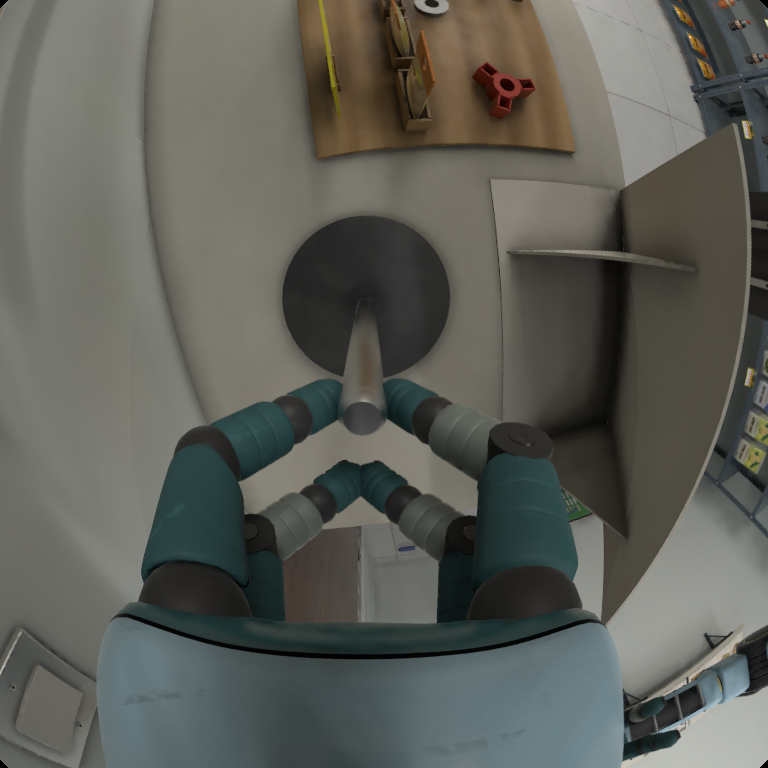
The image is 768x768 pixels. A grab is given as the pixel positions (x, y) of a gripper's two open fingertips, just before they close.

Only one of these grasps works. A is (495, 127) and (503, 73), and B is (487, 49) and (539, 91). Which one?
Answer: A

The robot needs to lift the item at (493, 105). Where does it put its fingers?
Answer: [[469, 66], [524, 108]]

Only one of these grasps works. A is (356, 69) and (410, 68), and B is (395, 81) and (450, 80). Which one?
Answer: B

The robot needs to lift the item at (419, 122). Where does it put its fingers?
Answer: [[403, 63], [437, 74]]

